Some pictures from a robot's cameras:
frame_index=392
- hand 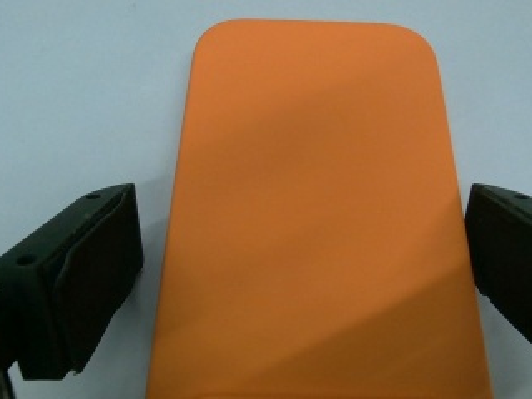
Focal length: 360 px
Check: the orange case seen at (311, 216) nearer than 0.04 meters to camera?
nope
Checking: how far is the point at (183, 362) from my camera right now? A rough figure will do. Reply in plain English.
0.07 meters from the camera.
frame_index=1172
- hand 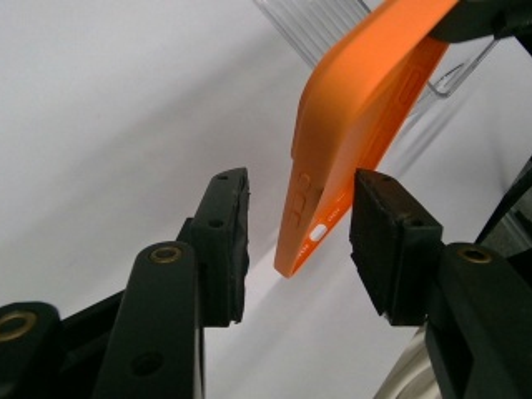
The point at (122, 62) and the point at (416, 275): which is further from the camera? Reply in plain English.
The point at (122, 62), I'd say.
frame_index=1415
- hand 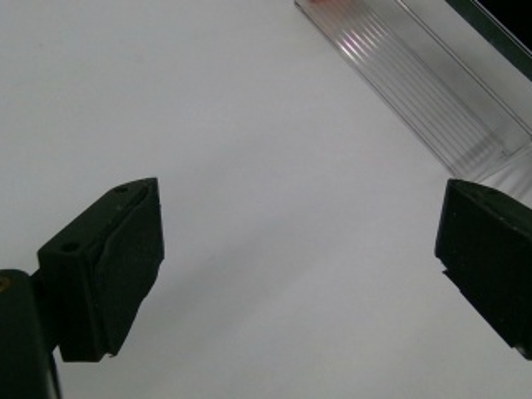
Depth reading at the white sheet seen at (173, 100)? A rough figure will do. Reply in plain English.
0.26 meters from the camera.
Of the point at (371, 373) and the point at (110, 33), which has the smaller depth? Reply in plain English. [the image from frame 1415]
The point at (371, 373), I think.
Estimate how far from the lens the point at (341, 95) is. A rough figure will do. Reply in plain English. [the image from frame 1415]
I'd estimate 0.32 meters.
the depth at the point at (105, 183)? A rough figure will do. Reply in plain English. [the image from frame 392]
The point at (105, 183) sits about 0.11 meters away.
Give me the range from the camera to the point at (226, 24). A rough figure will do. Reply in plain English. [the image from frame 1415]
I'd estimate 0.32 meters.
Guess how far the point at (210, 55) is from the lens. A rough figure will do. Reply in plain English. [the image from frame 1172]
That's 0.26 meters.
